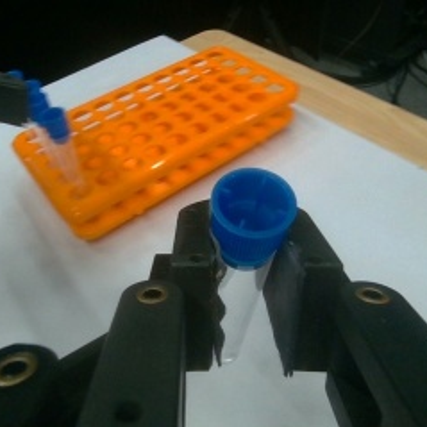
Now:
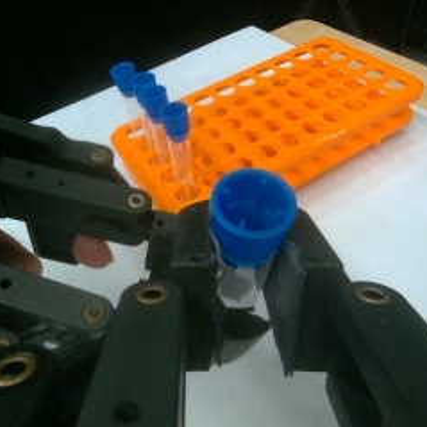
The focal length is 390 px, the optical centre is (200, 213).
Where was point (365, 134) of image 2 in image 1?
[249, 133]
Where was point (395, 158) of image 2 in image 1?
[280, 153]
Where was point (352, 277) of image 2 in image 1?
hidden
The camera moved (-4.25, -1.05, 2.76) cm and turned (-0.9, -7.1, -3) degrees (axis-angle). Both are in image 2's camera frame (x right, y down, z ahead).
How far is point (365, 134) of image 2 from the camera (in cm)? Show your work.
In image 1: (249, 133)
Lens distortion: small
Without the rotation = (249, 133) rotated by (0.9, 7.1, 3) degrees = (304, 129)
Parallax in x = 304 - 365 = -61 px
Pixels from centre = 304 - 200 = 104 px
Depth = (focal length * move right - pixels from centre * move ahead) / parallax = (390 * (-4.25) - 104 * 2.76) / (-61) = (-1657.5 - 287.04) / (-61) = -1944.54 / (-61) = 31.9 cm
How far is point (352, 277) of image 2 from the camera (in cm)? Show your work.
In image 1: hidden, so can't triangulate
Depth by eye ≈ 26.4 cm
